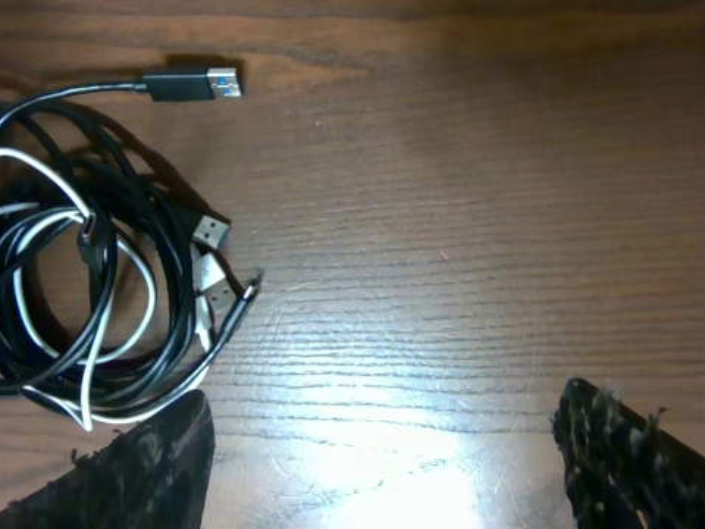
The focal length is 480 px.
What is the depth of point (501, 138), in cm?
20.3
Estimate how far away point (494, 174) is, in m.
0.21
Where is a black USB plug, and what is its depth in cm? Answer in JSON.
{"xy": [179, 83], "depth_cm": 20.7}
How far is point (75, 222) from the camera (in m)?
0.23
